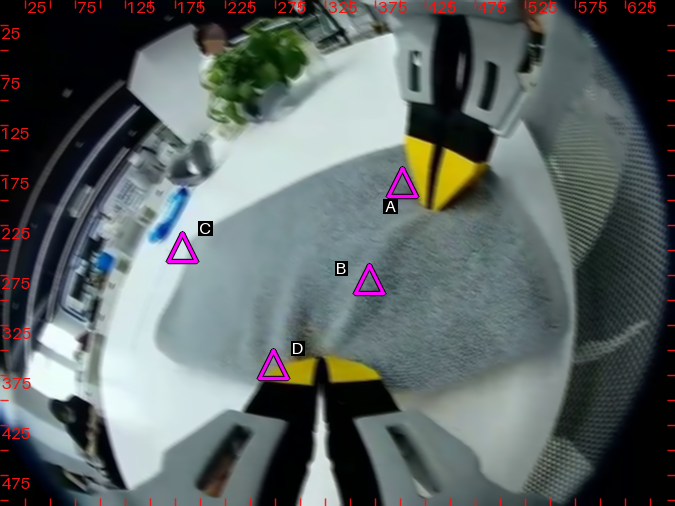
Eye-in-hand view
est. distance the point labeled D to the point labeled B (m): 0.080
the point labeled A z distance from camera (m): 0.154
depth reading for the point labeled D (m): 0.127
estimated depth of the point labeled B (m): 0.127
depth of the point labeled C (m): 0.350
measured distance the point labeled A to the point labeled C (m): 0.381
